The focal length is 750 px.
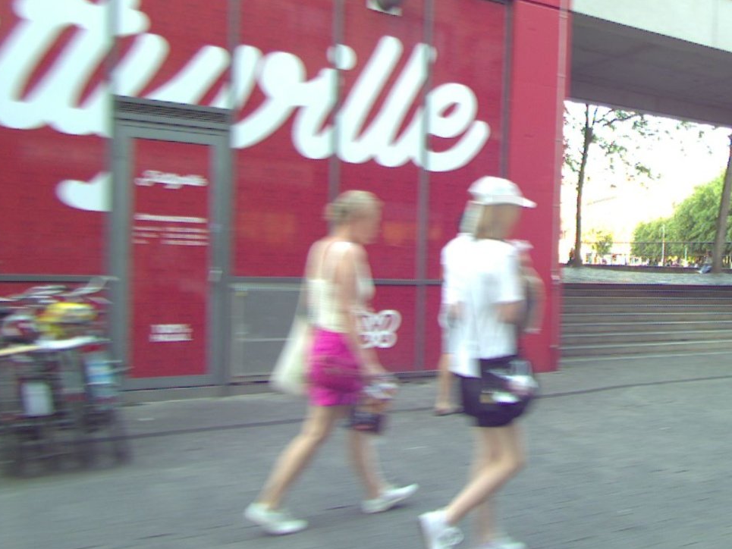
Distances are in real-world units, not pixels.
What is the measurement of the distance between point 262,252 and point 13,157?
2175mm

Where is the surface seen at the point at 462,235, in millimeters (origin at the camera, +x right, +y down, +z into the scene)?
(437, -167, 3317)

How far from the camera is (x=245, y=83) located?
24.4 feet

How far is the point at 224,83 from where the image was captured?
24.0 feet

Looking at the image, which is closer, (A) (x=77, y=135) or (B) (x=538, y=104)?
(A) (x=77, y=135)

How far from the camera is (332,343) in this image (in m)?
3.76

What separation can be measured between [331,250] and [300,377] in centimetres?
63

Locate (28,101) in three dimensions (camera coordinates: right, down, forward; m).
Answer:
(-2.75, -1.38, 6.73)

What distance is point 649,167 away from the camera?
103ft

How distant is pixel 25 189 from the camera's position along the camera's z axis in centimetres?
675

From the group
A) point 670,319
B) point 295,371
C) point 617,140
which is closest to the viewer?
point 295,371

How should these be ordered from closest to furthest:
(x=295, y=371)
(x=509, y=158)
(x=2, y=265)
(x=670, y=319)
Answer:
1. (x=295, y=371)
2. (x=2, y=265)
3. (x=509, y=158)
4. (x=670, y=319)

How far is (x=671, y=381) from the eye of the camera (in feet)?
25.7

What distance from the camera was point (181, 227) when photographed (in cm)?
725

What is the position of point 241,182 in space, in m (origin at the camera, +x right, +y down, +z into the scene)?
(-1.16, -0.85, 7.44)

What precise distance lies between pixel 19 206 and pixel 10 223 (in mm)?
147

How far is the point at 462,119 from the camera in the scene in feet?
27.3

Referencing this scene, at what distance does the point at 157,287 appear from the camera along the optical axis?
7.21m

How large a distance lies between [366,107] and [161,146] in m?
2.07

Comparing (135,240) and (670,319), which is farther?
(670,319)

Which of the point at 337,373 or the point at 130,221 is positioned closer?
the point at 337,373

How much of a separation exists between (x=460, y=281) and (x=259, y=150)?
4594 mm

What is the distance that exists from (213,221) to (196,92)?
1146 millimetres
